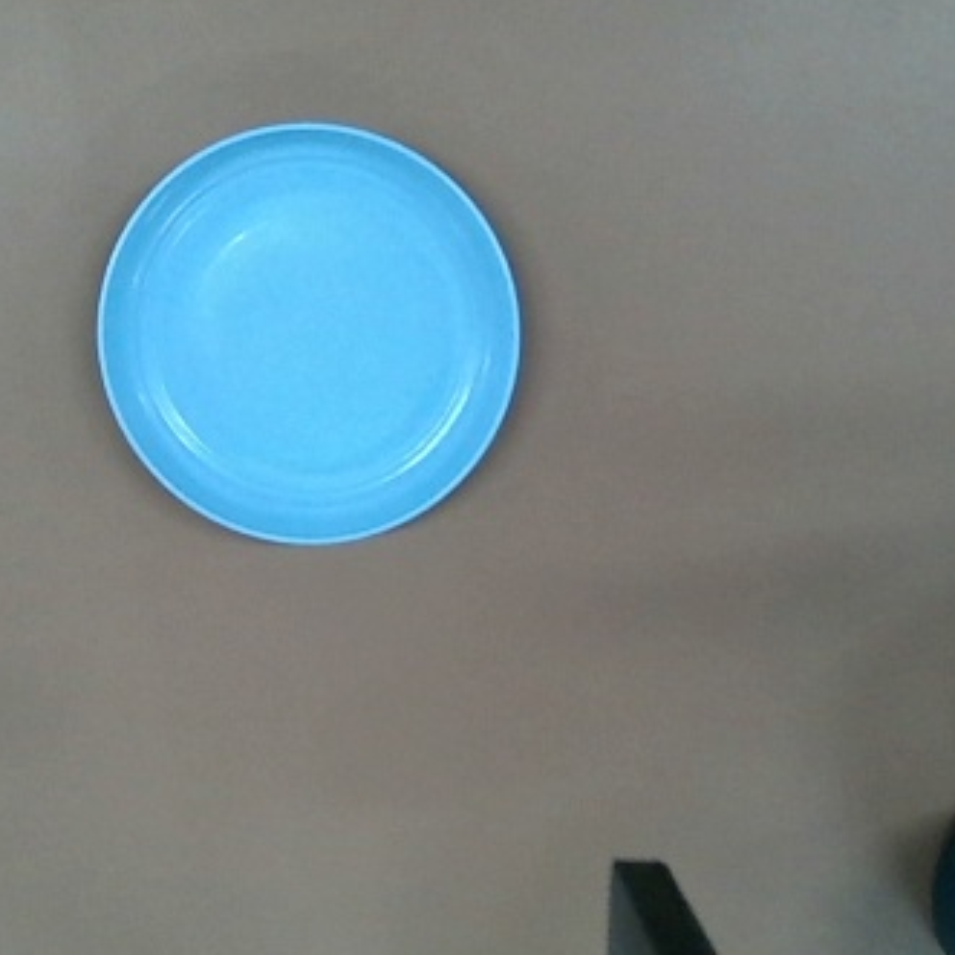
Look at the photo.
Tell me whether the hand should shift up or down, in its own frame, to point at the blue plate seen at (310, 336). up
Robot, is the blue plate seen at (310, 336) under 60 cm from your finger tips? yes
